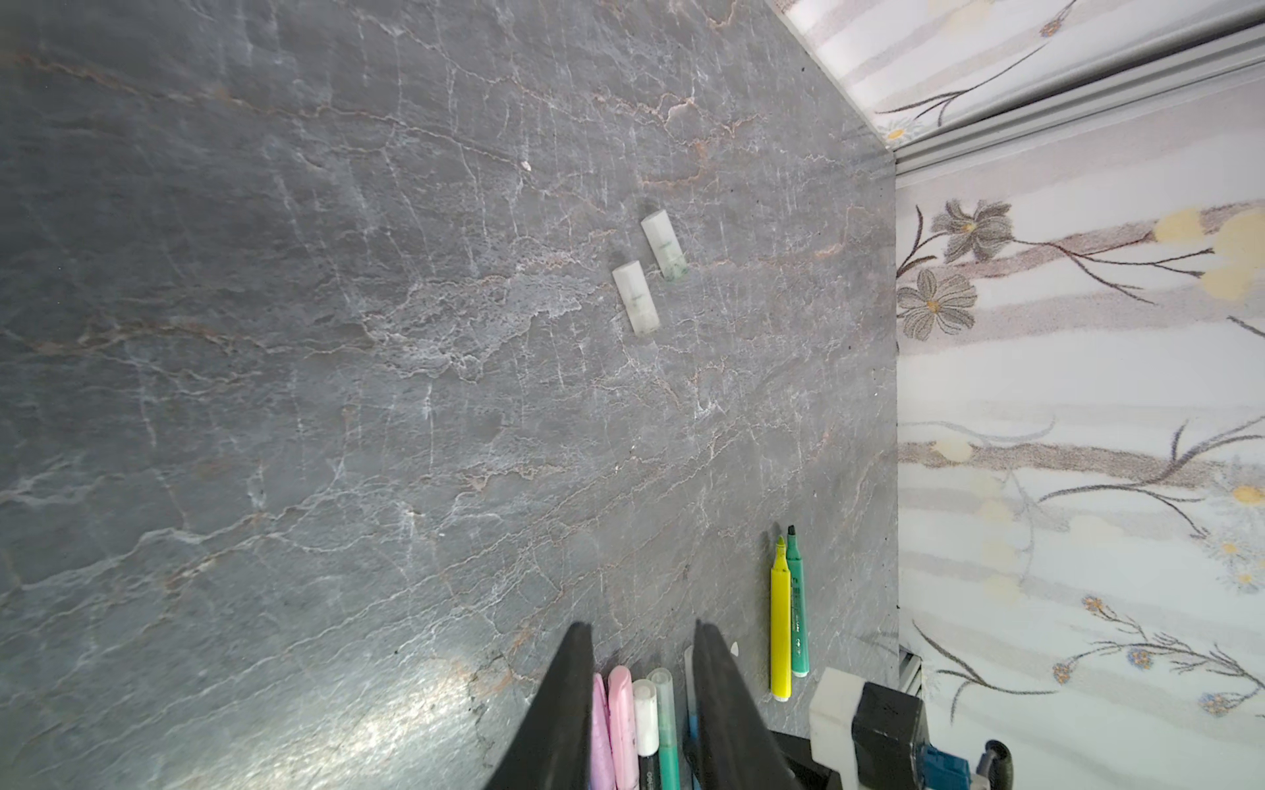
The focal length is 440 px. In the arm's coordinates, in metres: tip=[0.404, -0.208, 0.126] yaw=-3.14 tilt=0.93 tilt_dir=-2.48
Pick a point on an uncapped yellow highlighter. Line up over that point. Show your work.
Uncapped yellow highlighter: at (779, 615)
Going straight down, the gripper lands at: (429, 542)
Gap right in the picture ~ 0.266 m
Gap up in the picture ~ -0.103 m
Picture right, in the arm's axes = (cos(yaw), sin(yaw)) = (cos(-3.14), sin(-3.14)) = (-1.000, -0.002)
Picture up, in the arm's axes = (-sin(yaw), cos(yaw)) = (0.002, -1.000)
Move = gap right * picture right + gap up * picture up = 0.266 * (-1.000, -0.002) + (-0.103) * (0.002, -1.000) = (-0.266, 0.102) m
Target = tip + move = (0.404, -0.208) + (-0.266, 0.102) = (0.138, -0.106) m
Distance to move = sqrt((-0.266)**2 + 0.102**2) = 0.285 m
Lined up to begin with (within 0.02 m)? 0.285 >= 0.02, so no
